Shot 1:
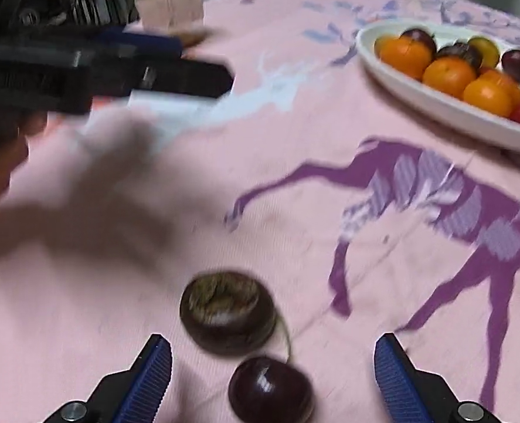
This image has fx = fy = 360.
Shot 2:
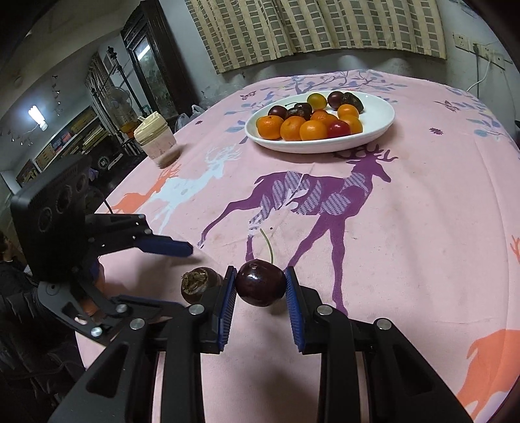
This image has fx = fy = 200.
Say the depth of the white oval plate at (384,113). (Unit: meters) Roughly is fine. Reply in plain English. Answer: Maybe 0.25 m.
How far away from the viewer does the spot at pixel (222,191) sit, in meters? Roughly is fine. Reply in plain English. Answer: About 0.27 m from the camera.
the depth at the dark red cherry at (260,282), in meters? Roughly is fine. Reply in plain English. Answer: I'd say 0.11 m.
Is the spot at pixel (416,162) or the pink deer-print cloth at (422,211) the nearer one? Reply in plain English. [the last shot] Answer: The pink deer-print cloth at (422,211) is closer.
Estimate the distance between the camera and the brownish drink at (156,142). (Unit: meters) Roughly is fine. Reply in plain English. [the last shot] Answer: About 0.37 m from the camera.
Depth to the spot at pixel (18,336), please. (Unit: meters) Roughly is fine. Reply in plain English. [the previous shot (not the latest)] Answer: Approximately 0.15 m.
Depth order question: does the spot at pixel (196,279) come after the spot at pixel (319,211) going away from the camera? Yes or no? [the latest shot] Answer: No
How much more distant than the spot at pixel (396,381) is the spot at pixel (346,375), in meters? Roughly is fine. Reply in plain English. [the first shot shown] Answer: By about 0.03 m.
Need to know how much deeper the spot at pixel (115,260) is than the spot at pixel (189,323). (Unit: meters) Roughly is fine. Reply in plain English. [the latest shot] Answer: Roughly 0.19 m farther from the camera.
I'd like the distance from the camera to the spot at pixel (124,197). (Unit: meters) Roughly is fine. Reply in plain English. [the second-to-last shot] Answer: The camera is 0.21 m from the spot at pixel (124,197).
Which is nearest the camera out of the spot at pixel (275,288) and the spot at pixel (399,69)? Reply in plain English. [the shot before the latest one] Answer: Pretty sure it's the spot at pixel (275,288).
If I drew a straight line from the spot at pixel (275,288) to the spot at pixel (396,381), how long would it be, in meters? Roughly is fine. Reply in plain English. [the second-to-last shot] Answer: Looks like 0.08 m.
